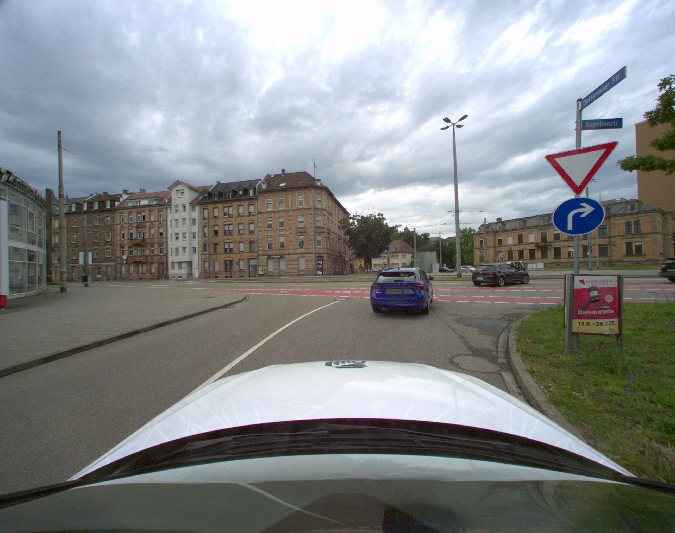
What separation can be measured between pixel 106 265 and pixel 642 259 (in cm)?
10820

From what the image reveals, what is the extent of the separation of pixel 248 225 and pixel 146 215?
23.0m

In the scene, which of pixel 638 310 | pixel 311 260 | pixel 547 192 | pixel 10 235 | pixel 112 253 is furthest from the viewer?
pixel 112 253

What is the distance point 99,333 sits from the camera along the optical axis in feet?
20.6

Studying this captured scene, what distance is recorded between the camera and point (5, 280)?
10.9 m

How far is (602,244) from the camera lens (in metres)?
59.1

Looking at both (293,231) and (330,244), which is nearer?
(293,231)

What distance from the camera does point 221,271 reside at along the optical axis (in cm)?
4684

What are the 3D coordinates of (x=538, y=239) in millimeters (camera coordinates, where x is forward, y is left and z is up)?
(64684, -50158, 6416)

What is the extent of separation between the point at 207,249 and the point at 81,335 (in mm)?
44965

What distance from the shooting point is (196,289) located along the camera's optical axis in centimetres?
2282

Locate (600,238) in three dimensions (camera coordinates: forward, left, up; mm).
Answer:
(55005, -56192, 5634)

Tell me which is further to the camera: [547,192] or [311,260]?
[311,260]

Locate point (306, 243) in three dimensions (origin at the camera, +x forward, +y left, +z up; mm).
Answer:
(43504, 6241, 3636)

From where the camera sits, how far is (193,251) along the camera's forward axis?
48860 mm

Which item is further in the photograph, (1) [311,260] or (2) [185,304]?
(1) [311,260]

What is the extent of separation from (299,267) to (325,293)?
29899 millimetres

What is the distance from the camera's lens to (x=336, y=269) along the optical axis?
5136 centimetres

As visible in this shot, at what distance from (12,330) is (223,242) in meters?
42.7

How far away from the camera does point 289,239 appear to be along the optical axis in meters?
44.1

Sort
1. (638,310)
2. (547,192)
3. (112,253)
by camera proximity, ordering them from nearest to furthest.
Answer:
(547,192)
(638,310)
(112,253)

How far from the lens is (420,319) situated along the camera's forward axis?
22.7 feet

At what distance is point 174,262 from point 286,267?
77.3 feet
